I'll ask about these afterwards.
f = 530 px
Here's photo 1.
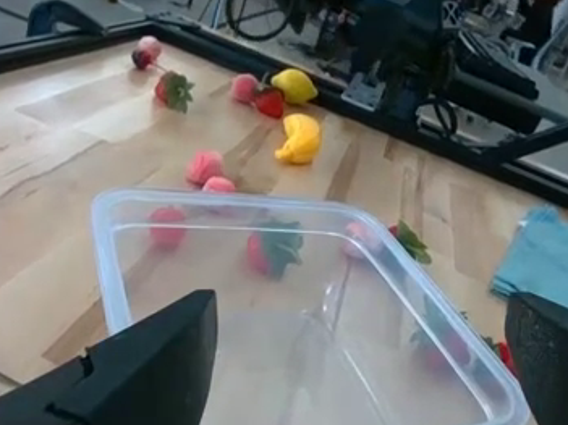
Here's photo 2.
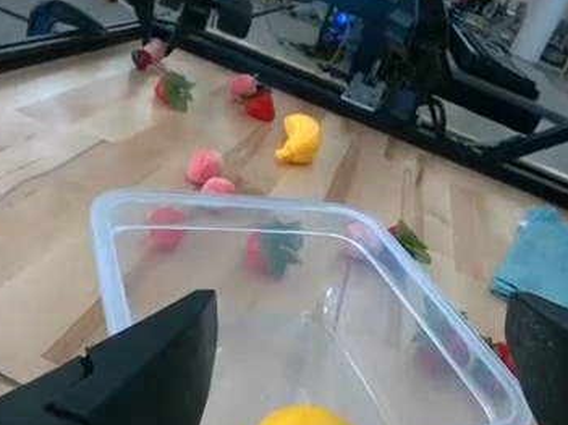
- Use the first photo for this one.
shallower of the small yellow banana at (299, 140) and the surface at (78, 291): surface at (78, 291)
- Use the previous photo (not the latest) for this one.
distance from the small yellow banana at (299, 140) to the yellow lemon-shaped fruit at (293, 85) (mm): 158
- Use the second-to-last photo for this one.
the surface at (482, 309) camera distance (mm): 415
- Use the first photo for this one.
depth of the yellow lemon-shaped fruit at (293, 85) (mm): 673
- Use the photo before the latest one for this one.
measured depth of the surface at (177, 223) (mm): 283
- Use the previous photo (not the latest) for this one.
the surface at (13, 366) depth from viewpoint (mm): 260
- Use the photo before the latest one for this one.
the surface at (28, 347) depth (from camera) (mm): 271
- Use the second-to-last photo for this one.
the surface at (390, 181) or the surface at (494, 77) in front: surface at (390, 181)
